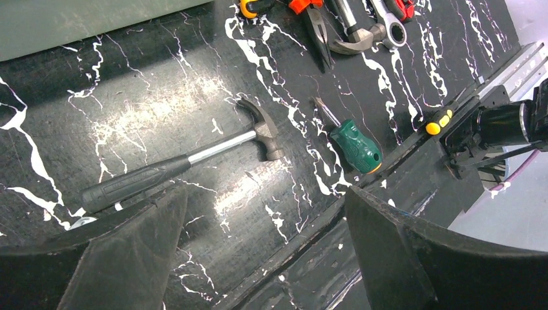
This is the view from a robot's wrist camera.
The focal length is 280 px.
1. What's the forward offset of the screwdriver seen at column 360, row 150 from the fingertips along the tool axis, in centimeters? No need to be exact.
11 cm in the pointing direction.
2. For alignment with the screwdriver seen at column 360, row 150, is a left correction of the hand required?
Nope
